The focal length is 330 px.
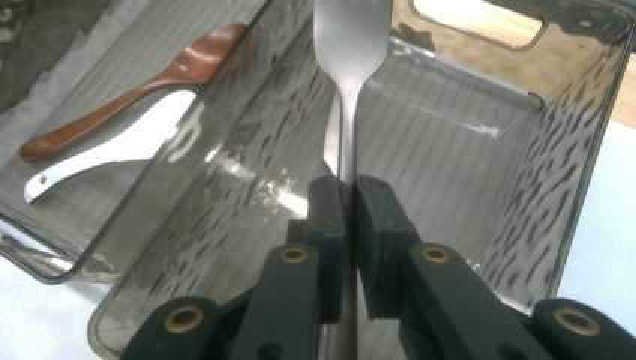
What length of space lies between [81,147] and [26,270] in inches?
5.08

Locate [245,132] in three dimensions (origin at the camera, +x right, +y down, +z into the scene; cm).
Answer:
(-4.6, -3.0, 20.7)

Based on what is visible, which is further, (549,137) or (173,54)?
(173,54)

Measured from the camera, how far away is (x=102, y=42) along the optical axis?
0.270 meters

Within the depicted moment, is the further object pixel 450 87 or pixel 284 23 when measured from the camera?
pixel 450 87

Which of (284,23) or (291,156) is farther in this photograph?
(291,156)

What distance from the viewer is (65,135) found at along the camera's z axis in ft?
0.749

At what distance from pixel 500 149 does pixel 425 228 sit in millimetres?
82

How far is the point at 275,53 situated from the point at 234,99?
1.77 inches

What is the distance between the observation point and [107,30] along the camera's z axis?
274 mm

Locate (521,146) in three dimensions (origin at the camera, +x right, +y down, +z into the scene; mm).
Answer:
(144, -24, 229)

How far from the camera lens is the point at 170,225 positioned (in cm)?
14.9

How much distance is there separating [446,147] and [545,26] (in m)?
0.092

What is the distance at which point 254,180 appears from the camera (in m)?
0.223

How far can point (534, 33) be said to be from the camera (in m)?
0.206

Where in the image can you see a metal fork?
(348, 45)

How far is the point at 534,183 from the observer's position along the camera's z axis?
0.192 meters

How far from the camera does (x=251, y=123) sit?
20.8cm
